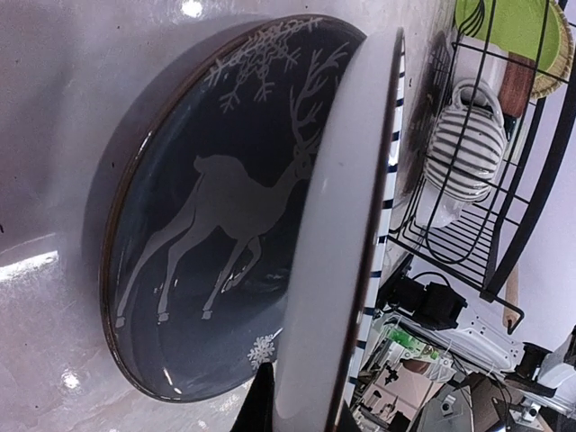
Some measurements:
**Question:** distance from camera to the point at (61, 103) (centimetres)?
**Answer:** 6.9 centimetres

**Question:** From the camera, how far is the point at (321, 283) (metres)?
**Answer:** 0.061 metres

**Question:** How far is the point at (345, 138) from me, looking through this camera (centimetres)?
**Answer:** 6.7 centimetres

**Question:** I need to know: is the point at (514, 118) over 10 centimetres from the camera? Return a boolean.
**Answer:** true

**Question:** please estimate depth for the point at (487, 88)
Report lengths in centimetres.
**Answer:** 24.4 centimetres

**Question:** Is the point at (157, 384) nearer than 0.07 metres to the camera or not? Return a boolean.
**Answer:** false

